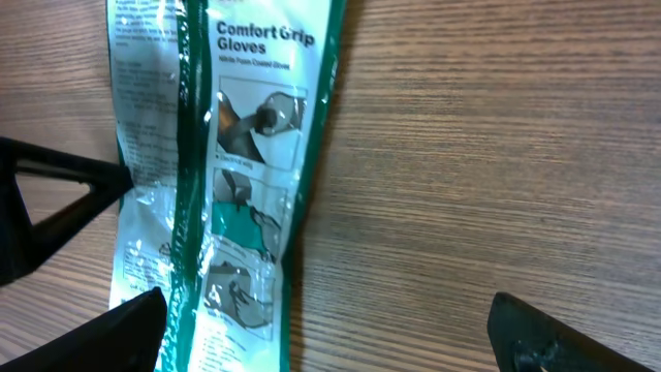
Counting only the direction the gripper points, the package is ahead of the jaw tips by 11 cm.
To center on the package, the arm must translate left.
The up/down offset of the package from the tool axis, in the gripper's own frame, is 6 cm up.
